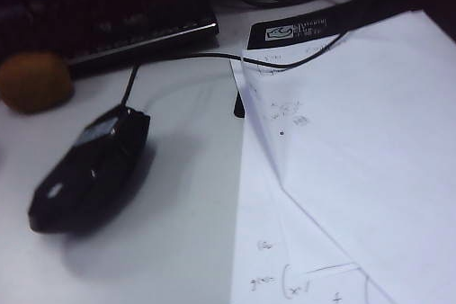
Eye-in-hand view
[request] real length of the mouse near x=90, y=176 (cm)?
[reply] Probably 10.9cm.
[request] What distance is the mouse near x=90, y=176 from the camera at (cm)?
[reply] It's about 26.2cm away.
